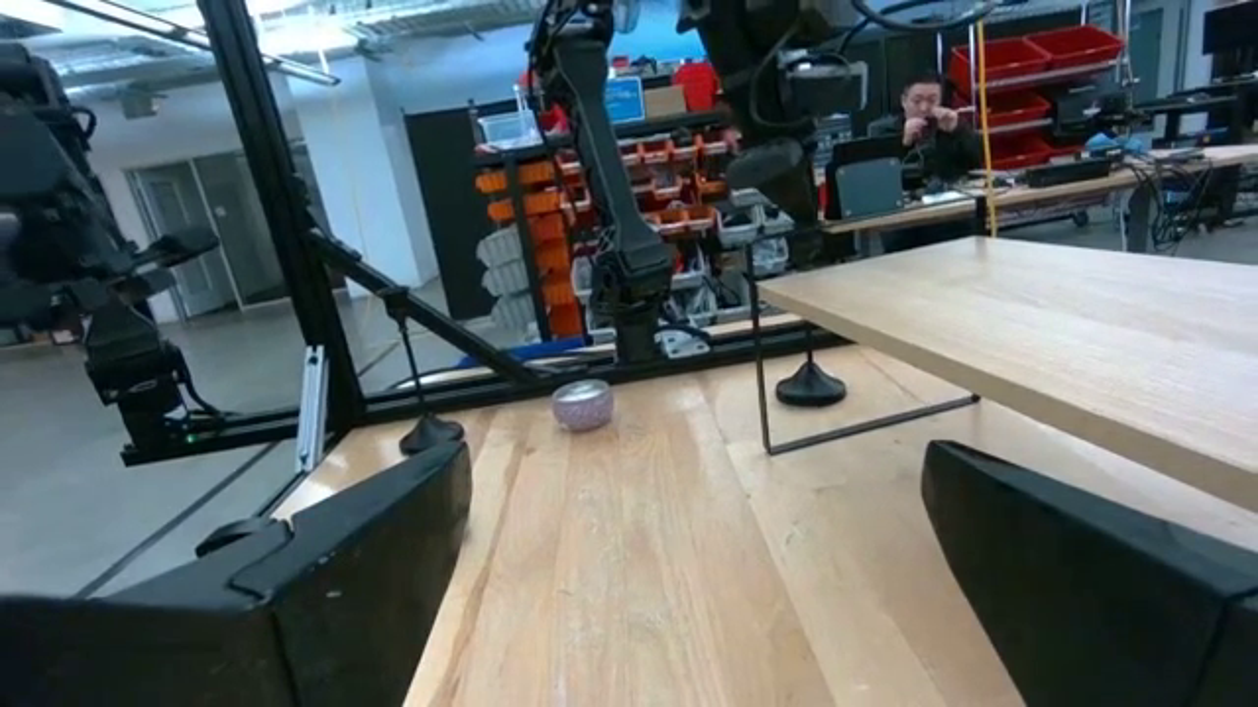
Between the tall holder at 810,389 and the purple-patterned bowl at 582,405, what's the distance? 22.4 cm.
